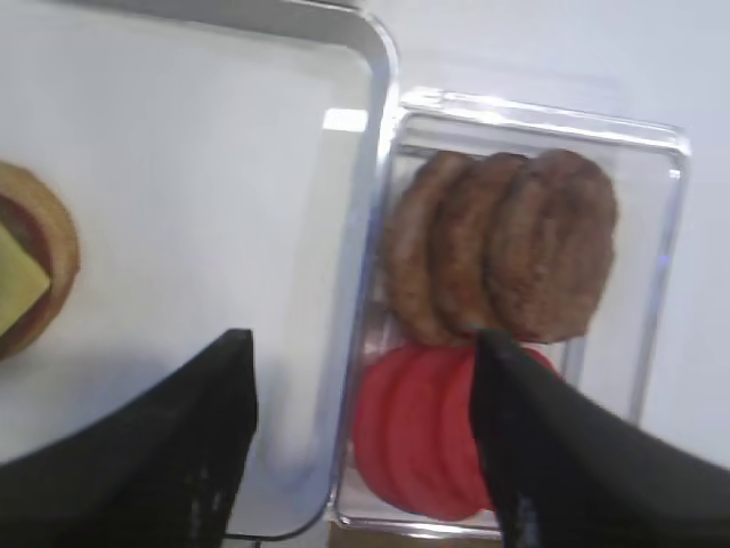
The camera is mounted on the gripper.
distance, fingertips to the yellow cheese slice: 0.187 m
